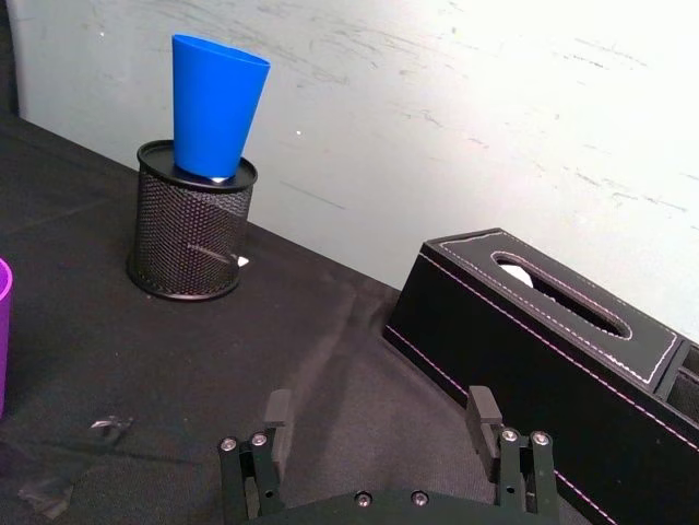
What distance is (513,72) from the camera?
55.5 centimetres

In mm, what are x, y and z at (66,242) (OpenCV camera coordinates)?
(-226, -17, 342)

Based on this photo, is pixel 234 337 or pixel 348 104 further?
pixel 348 104

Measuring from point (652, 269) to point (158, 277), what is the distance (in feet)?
2.04

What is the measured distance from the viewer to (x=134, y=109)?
78.0 centimetres

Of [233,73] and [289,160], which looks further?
[289,160]

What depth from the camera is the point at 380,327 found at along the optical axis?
1.228 feet

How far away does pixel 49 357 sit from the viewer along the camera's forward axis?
248 millimetres

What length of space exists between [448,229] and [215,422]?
498mm

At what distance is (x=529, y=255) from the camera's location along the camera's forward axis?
0.39 meters

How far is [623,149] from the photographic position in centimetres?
54.5

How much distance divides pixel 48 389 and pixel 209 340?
95mm

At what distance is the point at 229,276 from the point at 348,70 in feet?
1.36

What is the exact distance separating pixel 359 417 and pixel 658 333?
0.25 meters

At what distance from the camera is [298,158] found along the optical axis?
0.70m

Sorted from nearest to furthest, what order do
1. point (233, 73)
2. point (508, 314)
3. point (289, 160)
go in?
point (233, 73), point (508, 314), point (289, 160)

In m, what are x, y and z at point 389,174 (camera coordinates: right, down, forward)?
(0.063, -0.137, 0.662)

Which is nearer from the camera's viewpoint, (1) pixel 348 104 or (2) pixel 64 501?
(2) pixel 64 501

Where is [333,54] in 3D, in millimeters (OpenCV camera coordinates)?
(-22, -305, 623)

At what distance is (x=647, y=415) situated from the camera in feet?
0.80

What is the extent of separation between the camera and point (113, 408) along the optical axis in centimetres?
23.2

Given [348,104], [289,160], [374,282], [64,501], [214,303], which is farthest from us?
[289,160]

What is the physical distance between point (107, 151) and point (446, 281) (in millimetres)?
784
